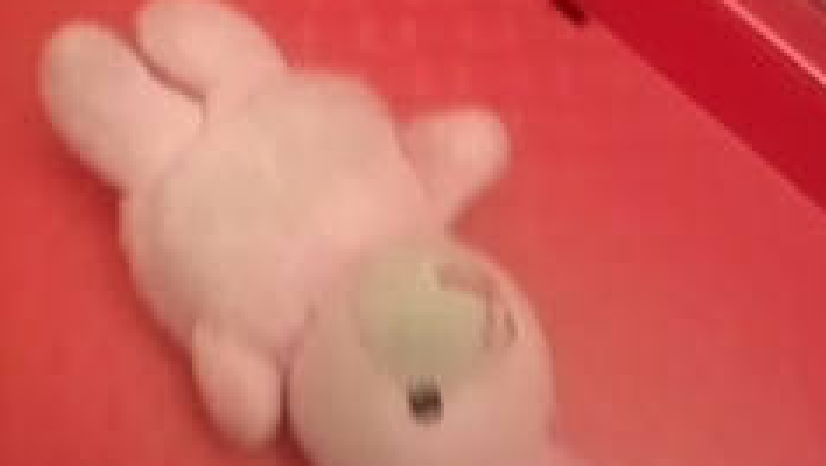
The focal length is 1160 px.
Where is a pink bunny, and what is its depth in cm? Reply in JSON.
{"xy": [299, 261], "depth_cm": 15.3}
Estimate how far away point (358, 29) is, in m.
0.192
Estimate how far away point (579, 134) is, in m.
0.190
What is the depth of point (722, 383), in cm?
18.2
